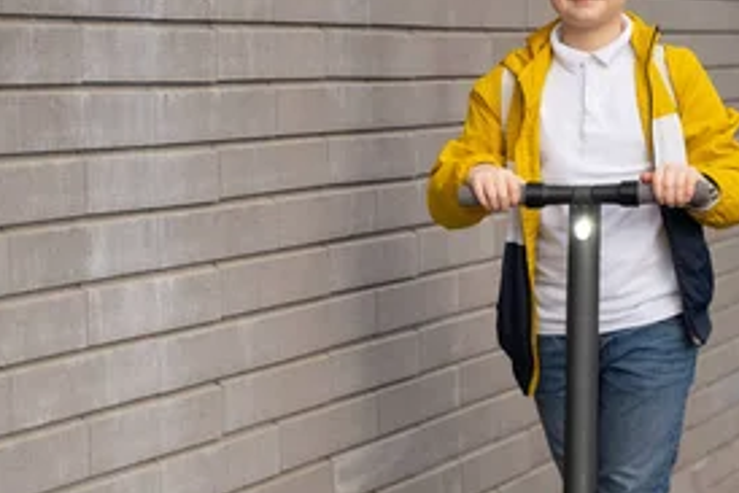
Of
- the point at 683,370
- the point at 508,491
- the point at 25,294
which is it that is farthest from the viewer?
the point at 508,491

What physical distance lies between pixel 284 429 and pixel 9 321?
4.19ft

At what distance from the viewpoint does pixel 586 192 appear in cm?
533

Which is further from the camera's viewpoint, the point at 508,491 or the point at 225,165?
the point at 508,491

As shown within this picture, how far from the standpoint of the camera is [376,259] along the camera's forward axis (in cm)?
652

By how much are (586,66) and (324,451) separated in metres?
1.12

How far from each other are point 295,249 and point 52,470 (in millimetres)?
1200

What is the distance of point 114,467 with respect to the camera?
5255mm

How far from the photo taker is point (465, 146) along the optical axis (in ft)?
18.9

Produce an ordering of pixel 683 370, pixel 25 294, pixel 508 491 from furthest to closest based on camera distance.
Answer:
pixel 508 491
pixel 683 370
pixel 25 294

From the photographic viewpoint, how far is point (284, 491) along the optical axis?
6.01 metres

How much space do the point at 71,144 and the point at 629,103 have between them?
4.17ft

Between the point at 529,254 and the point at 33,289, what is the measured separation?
1264 millimetres

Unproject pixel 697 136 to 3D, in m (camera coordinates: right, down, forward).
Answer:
(0.68, -0.23, 5.68)

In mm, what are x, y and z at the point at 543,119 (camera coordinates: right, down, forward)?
(363, -265, 5751)

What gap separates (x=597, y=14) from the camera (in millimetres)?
5650

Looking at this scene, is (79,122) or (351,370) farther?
(351,370)

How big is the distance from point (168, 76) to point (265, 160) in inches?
20.0

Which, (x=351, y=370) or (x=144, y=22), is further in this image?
(x=351, y=370)

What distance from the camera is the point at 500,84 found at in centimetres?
585

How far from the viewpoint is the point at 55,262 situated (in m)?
5.01

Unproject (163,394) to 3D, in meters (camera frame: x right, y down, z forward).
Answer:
(-0.41, 0.30, 5.46)

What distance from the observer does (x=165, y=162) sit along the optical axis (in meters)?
5.44
